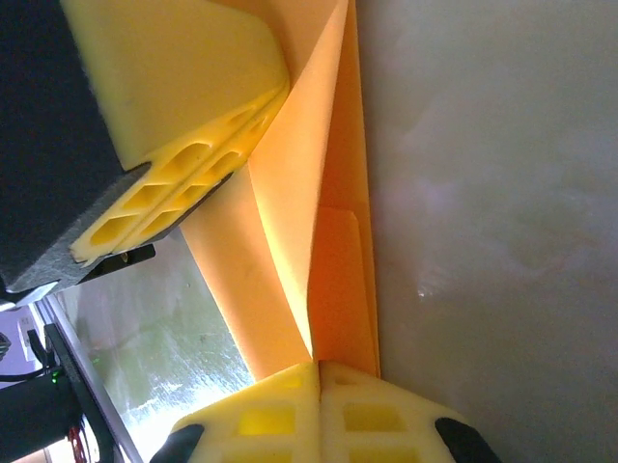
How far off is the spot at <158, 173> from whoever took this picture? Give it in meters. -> 0.072 meters
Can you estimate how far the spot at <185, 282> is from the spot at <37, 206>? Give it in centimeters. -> 9.0 centimeters
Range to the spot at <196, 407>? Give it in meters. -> 0.160 meters
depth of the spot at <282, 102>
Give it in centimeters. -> 8.5 centimeters
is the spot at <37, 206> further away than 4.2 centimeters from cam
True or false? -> True
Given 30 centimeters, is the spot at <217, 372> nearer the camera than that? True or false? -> True
